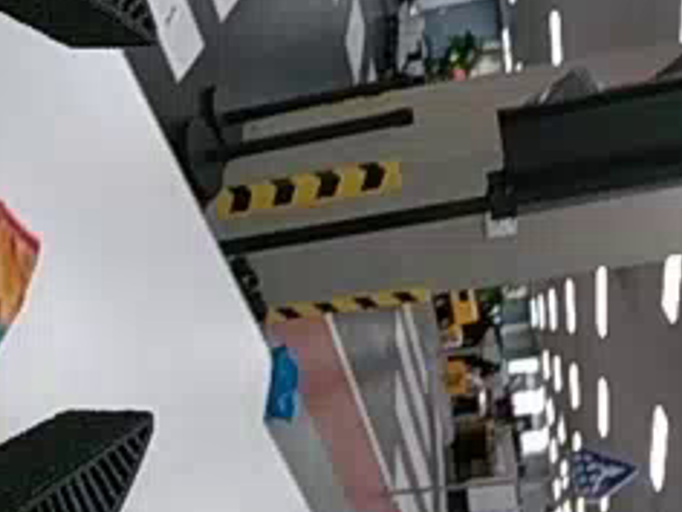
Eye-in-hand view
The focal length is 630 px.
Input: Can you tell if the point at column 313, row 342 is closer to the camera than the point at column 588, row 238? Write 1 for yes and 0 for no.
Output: 0
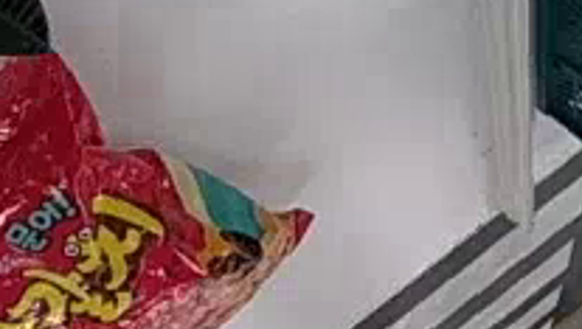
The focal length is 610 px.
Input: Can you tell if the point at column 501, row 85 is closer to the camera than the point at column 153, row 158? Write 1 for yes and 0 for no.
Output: 0
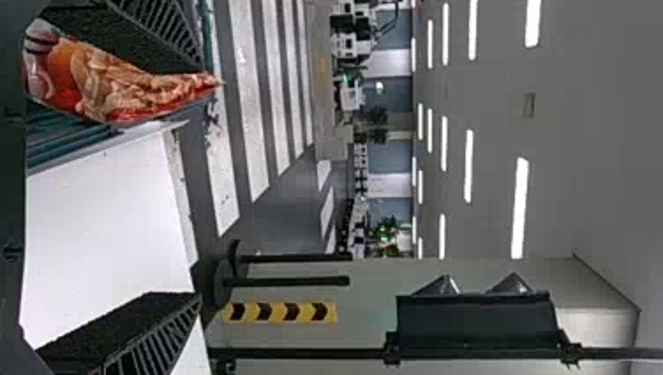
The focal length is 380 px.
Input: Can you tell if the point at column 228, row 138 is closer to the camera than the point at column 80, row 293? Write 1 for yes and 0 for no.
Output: 0
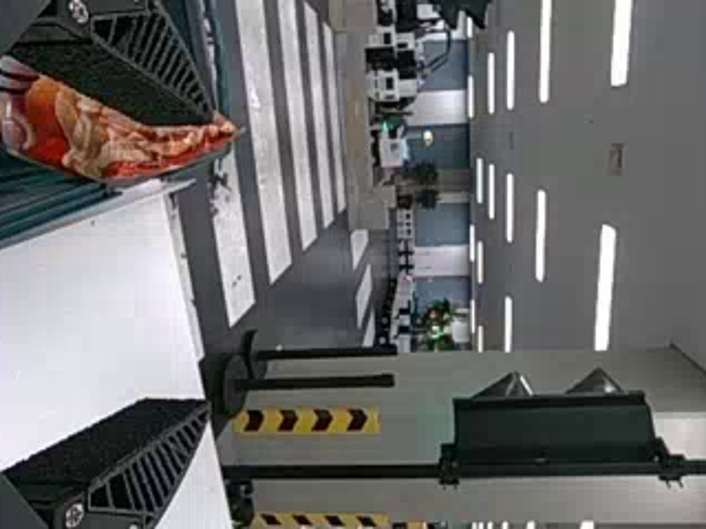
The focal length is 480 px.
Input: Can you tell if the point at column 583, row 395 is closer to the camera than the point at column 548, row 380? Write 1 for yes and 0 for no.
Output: 1
